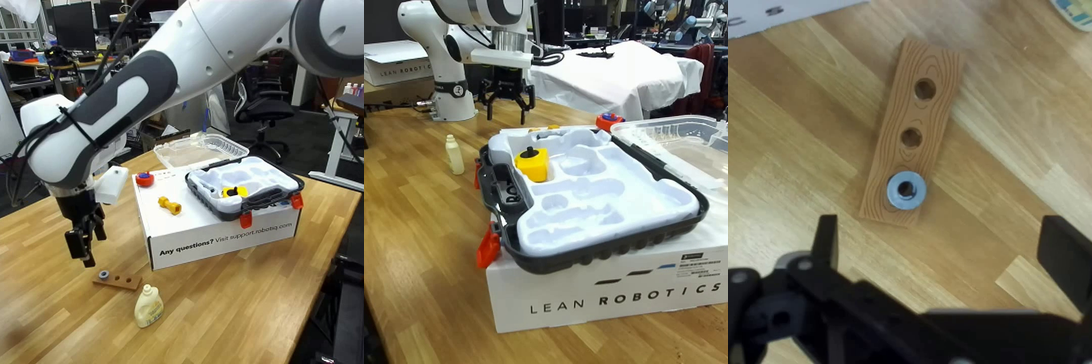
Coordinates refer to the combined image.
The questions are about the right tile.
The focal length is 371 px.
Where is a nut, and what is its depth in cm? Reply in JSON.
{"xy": [895, 193], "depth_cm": 24.1}
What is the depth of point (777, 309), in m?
0.11
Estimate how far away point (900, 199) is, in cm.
24.3
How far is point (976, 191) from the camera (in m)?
0.26
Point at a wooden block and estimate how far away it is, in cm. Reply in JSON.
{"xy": [918, 114], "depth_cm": 23.4}
